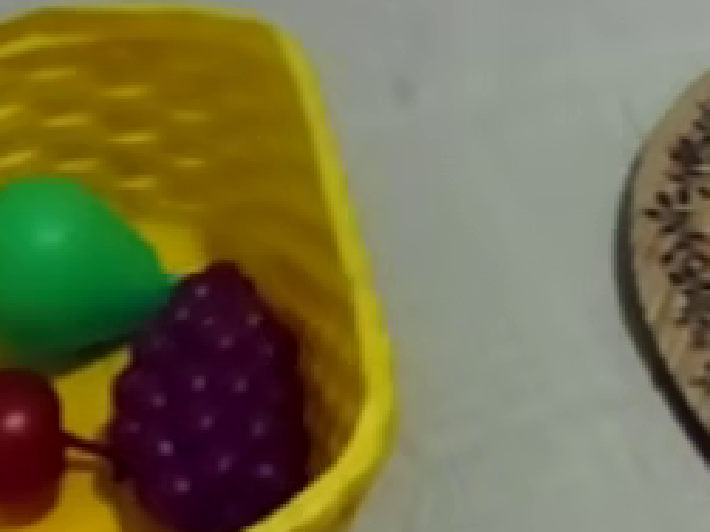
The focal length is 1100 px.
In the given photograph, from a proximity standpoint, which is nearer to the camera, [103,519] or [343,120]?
[103,519]

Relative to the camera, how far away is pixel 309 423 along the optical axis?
36.0 cm

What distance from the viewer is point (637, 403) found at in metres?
0.423

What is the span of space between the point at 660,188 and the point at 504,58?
127mm

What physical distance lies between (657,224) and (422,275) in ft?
0.343

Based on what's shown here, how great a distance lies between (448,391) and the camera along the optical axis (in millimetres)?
436

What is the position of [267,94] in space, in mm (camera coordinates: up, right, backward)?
(61, -32, -387)

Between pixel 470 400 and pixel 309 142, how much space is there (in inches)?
5.27

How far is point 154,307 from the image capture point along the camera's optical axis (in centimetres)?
40.7

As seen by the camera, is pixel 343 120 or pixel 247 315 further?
pixel 343 120

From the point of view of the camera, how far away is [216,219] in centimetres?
43.0

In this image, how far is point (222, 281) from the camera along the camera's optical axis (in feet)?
1.300

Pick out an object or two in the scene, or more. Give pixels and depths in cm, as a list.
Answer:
- small red fruit [1, 437]: 37.0 cm
- green pear [49, 264]: 39.2 cm

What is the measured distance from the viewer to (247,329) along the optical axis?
375 millimetres

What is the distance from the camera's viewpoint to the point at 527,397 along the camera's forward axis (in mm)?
430

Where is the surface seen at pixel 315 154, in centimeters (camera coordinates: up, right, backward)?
(3.6, -1.3, -35.7)

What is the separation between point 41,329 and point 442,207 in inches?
7.59
